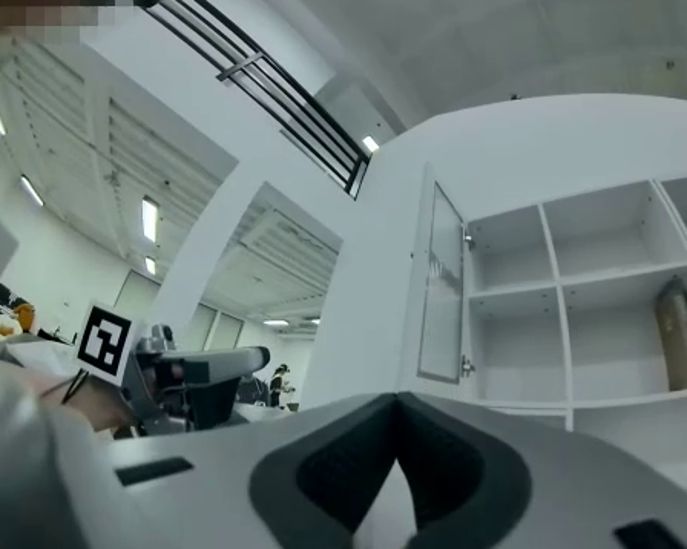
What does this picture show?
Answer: It shows an upward-tilted view from a gripper in a white indoor space, with an open cabinet on the right and a lit room on the left.
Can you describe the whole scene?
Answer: A gripper with dark jaws fills the bottom of the view, with another device carrying a black-and-white square marker to the left. Behind them is a tall white wall with a white cabinet on the right whose door stands open. On the left, openings lead to a bright room with ceiling lights, and a dark metal railing runs along the upper level.
What is the depth value of pixel x=223, y=361? Measure in metres.
Answer: 0.2
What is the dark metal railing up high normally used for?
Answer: Stopping people from falling
How do pixel x=497, y=361 and pixel x=440, y=164 compare, which is closer to the camera?
Answer: pixel x=497, y=361
the depth at the open shelves seen at x=594, y=293? Measure in metres.
Answer: 0.4
